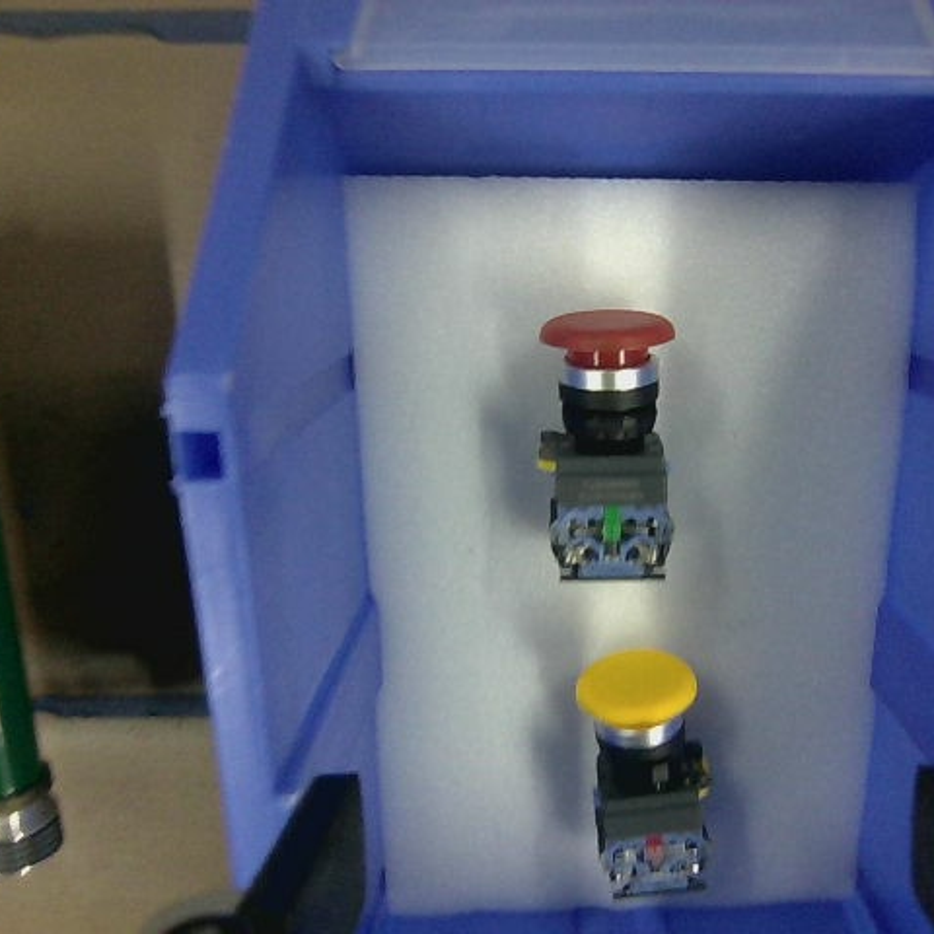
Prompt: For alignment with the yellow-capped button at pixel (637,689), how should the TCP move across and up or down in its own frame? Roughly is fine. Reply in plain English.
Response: Move 1 cm right and 3 cm down.

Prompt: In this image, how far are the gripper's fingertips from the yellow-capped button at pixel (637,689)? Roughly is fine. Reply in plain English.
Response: Something like 13 cm.

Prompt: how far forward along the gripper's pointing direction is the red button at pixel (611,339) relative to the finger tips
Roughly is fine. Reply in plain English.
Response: About 9 cm, forward only.

